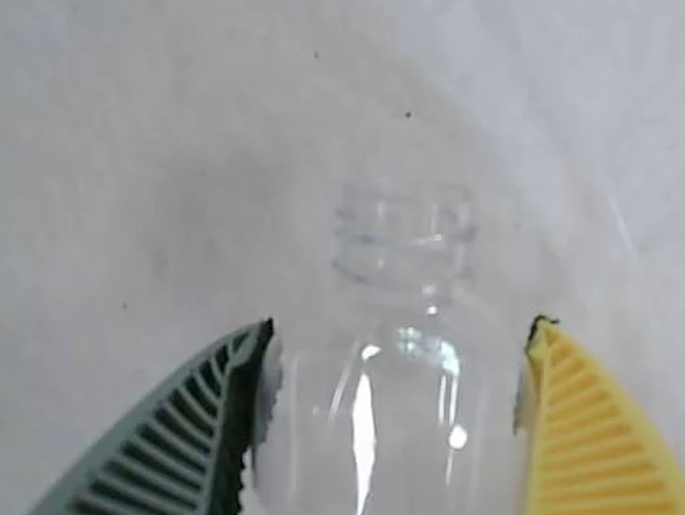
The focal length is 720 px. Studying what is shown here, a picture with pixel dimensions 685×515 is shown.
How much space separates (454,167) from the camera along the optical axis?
0.438 feet

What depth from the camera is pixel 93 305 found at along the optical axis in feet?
0.445

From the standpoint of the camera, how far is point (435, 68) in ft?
0.429

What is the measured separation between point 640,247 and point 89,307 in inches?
4.10

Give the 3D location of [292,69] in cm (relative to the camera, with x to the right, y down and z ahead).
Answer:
(-0.9, -3.4, 13.0)

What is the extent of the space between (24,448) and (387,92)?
0.312 ft

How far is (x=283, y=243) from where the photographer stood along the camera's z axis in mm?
135

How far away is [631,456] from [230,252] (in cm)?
7.6

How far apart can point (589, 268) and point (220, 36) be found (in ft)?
0.265

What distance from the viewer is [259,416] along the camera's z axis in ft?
0.429

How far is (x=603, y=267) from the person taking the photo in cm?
13.7

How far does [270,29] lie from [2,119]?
0.051m

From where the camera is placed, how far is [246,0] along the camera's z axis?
12.8cm

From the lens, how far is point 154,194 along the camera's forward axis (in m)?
0.133

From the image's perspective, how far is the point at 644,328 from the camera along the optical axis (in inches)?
5.47

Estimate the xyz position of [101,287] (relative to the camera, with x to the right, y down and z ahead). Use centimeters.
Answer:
(-4.5, 0.6, 13.5)

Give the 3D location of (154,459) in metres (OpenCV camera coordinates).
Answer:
(-0.027, 0.029, 0.107)

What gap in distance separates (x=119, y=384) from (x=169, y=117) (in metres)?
0.051
